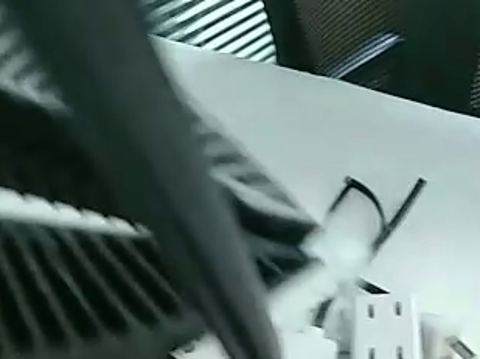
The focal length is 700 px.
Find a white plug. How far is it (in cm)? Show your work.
Position in the image: (384, 319)
Edges: (351, 351), (420, 351)
Size in pixels = 420 - 351 = 69 px
Real size ~ 3.2 cm
Depth = focal length * real size / size in pixels = 700 * 3.2 / 69 = 32.5 cm
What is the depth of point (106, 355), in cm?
7.4
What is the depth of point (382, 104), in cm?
51.3
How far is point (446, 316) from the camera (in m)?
0.35
